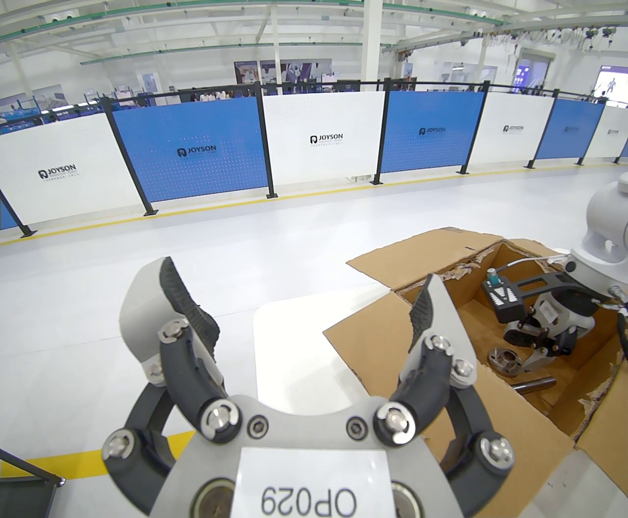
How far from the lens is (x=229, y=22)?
6046 millimetres

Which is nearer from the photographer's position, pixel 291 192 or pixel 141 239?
pixel 141 239

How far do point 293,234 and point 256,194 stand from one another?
1125 millimetres

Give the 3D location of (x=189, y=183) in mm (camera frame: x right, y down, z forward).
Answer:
(-1294, -909, 2576)

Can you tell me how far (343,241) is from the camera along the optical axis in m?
2.011

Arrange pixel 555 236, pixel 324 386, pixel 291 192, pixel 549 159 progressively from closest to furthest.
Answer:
pixel 324 386 < pixel 555 236 < pixel 291 192 < pixel 549 159

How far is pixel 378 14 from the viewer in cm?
228.3

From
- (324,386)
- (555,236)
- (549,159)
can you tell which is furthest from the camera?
(549,159)

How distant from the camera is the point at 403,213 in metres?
2.434

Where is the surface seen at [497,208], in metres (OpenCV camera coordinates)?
(2.109, -0.617, 2.484)

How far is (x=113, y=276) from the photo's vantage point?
65.87 inches

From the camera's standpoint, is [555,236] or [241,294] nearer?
[241,294]

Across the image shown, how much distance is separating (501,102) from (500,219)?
2004 mm

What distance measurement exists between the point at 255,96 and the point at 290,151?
626 millimetres

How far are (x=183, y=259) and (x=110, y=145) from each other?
1.541m

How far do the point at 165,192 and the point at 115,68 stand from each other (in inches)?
267.94

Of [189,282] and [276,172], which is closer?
[189,282]

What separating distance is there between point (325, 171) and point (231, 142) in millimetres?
1116

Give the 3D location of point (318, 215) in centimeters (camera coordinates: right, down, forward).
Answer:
(14.1, -51.7, 245.2)

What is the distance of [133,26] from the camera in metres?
5.334

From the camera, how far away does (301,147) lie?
2.624 metres

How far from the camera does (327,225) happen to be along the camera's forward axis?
2262 millimetres

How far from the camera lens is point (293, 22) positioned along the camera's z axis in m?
6.481
